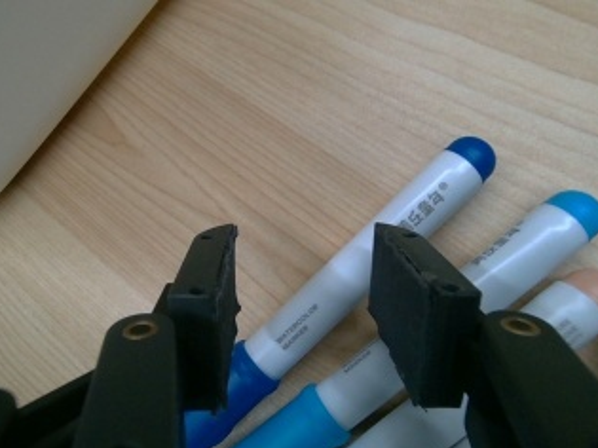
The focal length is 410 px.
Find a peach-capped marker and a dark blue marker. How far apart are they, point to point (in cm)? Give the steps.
Peach-capped marker: pixel (593, 295), depth ≈ 10.3 cm
Dark blue marker: pixel (346, 280), depth ≈ 11.7 cm
Gap in the image plane ≈ 6.0 cm
Depth gap = 11.7 - 10.3 = 1.4 cm
Distance = sqrt(gap in the image plane^2 + depth gap^2) = sqrt(6.0^2 + 1.4^2) = 6.2 cm
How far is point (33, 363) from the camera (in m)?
0.144
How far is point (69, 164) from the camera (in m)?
0.156
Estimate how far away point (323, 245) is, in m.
0.130
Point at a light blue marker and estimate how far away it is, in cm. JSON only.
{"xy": [523, 243], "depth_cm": 10.7}
